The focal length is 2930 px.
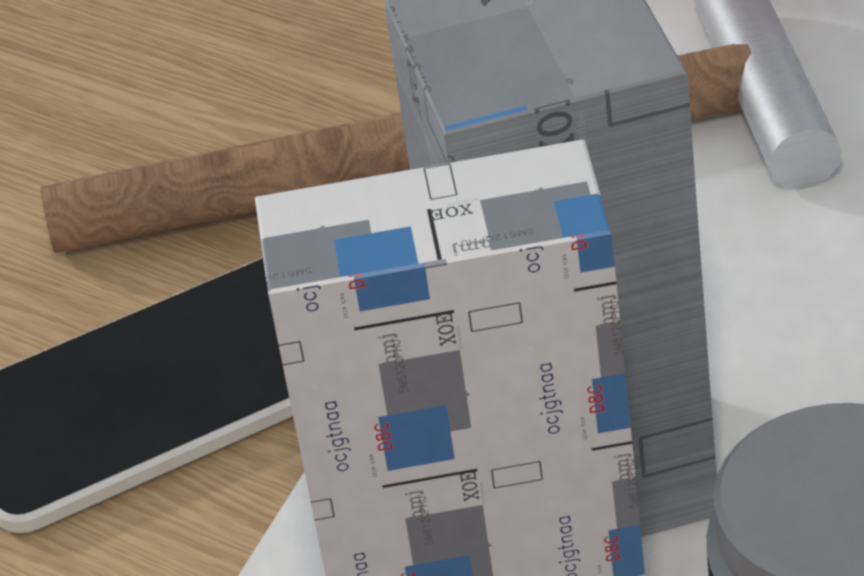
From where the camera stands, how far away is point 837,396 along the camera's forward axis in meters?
0.97

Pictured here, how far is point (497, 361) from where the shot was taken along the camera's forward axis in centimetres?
77.7

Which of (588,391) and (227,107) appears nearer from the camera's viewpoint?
(588,391)

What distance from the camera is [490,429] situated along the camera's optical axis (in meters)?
0.79

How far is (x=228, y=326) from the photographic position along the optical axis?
1.02 metres

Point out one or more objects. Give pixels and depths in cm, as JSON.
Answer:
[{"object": "hammer", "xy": [237, 175], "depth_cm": 106.5}]

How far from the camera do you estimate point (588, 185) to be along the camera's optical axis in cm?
76.8

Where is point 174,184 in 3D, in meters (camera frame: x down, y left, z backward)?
(-0.038, 0.094, -1.064)

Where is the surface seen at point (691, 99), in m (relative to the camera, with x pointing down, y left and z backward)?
(-0.069, -0.096, -1.077)

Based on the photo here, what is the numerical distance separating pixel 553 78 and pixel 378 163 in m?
0.25

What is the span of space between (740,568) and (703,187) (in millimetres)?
292

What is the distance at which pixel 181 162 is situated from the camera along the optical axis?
1.07 metres

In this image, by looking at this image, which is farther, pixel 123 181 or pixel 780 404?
pixel 123 181

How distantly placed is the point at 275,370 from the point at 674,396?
16.5 centimetres

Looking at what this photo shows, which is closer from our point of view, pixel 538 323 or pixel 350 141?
pixel 538 323

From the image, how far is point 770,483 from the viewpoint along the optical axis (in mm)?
806

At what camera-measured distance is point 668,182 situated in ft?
2.77

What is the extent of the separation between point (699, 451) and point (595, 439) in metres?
0.12
